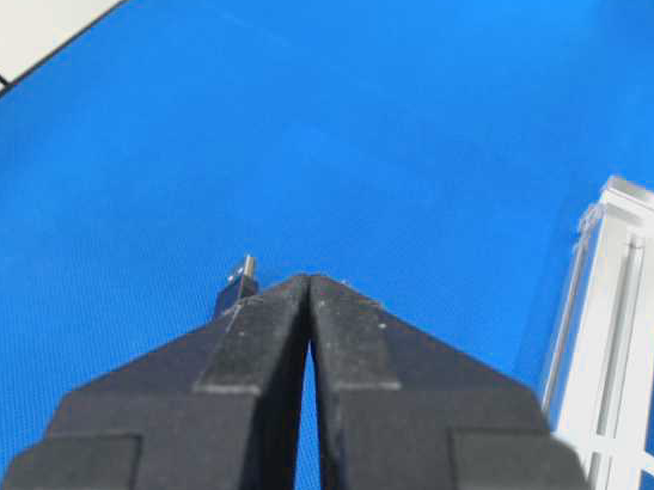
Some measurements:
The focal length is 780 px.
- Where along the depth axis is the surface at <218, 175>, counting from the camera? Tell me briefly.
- It's 31.1 cm away.
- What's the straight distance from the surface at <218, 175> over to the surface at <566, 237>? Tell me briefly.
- Looks like 15.0 cm.
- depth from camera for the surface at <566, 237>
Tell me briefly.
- Close to 33.5 cm.
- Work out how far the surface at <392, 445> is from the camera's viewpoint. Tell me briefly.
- Around 8.0 cm.
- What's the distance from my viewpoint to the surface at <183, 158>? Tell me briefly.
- Somewhere near 31.3 cm.
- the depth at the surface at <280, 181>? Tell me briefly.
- Roughly 31.7 cm.
